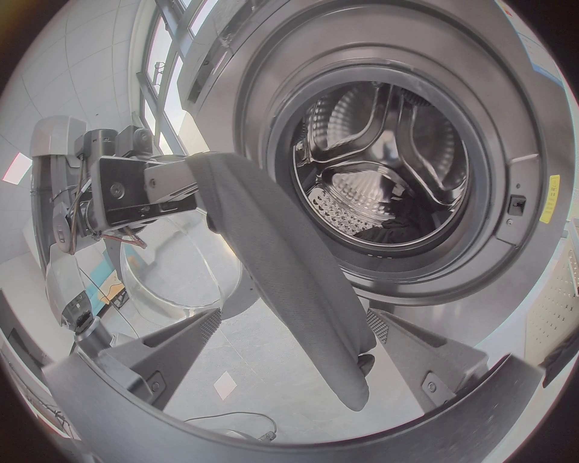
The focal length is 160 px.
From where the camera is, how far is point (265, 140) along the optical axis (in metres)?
0.220

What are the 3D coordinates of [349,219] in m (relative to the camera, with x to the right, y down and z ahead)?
(0.204, -0.040, 0.514)

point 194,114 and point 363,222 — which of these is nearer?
point 194,114

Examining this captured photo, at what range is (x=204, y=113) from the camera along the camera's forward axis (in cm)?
24.1

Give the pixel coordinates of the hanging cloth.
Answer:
(284, 259)

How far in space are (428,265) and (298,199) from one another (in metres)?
0.268

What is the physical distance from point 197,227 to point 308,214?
0.233m

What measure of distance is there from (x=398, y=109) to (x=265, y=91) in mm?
325

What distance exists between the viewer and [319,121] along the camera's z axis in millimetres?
412

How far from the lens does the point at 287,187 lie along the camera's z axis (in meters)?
0.297

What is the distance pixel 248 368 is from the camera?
46.9 centimetres

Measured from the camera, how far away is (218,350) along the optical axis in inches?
22.54

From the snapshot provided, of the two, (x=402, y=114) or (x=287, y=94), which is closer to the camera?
(x=287, y=94)

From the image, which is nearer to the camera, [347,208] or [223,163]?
[223,163]

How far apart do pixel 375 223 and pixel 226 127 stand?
47.2 cm

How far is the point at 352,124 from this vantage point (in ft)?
1.195

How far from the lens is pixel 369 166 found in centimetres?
40.8

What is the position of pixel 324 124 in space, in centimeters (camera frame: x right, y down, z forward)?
(10.7, -32.5, 41.7)
